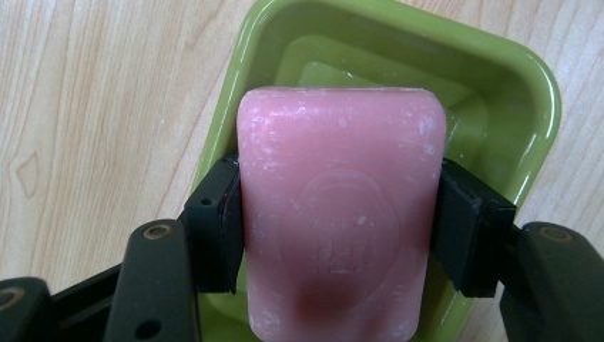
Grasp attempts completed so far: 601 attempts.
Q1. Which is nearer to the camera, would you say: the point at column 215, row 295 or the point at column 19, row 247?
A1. The point at column 215, row 295

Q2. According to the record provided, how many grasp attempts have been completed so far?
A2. 601 attempts

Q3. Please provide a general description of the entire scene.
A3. A pink, rounded rectangular bar resembling soap is positioned between the black jaws of a gripper. Beneath it is a green dish with rounded corners, which rests on a light wood-grain surface.

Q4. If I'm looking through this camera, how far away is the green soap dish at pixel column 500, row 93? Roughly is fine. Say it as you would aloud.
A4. Four inches

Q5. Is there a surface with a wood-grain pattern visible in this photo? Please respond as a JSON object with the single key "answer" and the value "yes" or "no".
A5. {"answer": "yes"}

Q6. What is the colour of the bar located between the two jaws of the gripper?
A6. Pink

